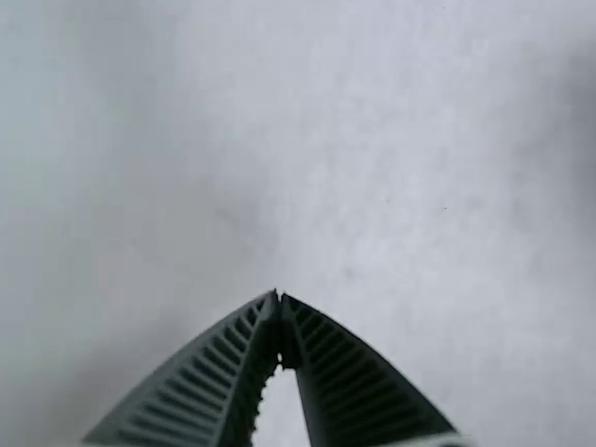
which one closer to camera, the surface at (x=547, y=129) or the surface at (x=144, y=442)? surface at (x=144, y=442)
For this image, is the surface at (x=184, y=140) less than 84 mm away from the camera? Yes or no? no
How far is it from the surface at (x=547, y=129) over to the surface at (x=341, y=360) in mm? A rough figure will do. 108
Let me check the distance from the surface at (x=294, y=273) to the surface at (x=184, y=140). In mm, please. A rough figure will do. 61
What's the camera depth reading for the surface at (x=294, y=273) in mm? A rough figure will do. 161
